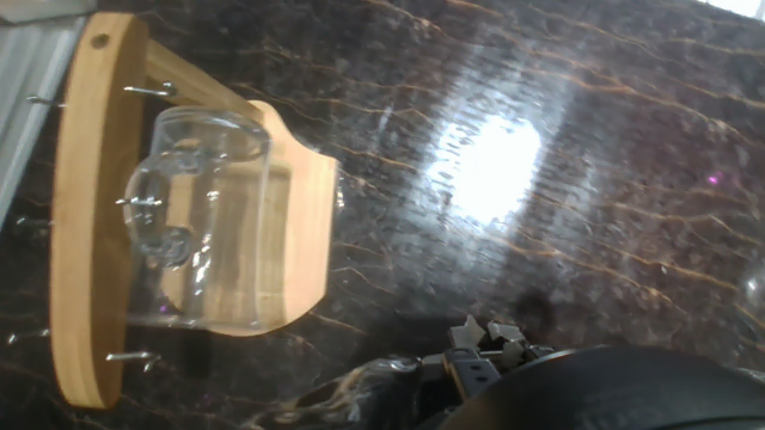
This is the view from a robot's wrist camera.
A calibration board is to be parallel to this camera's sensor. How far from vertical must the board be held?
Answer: 83°.
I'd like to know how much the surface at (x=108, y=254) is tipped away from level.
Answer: 80°.
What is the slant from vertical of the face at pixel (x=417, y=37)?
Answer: 90°.
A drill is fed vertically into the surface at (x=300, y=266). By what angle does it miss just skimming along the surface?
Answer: 85°.
